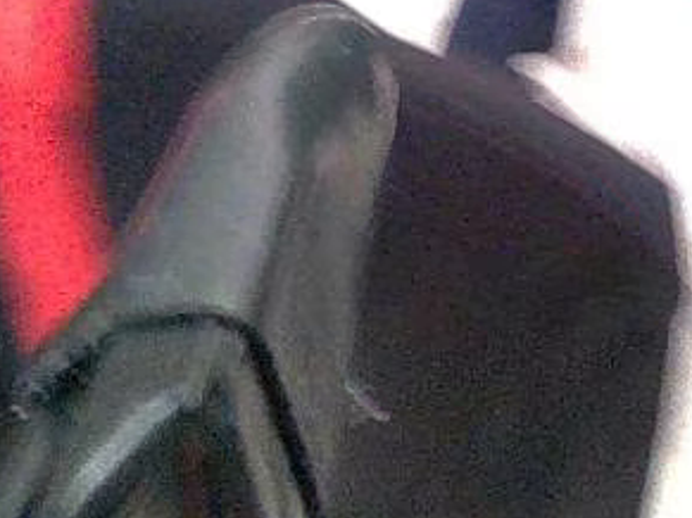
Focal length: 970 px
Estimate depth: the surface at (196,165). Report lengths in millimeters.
About 71 mm.
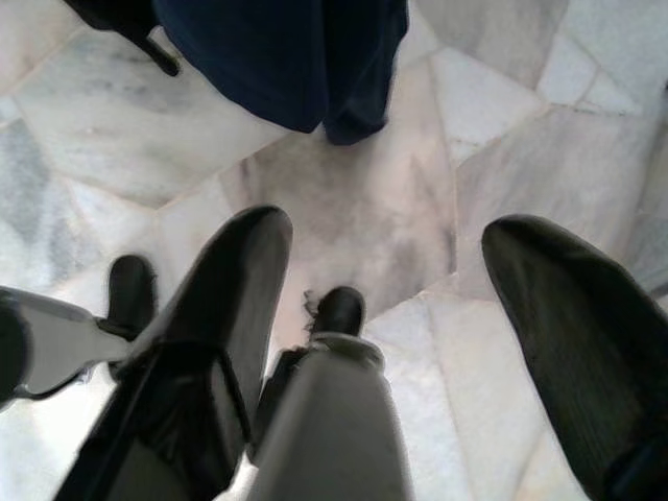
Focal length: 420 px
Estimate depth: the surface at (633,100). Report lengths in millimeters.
About 640 mm.
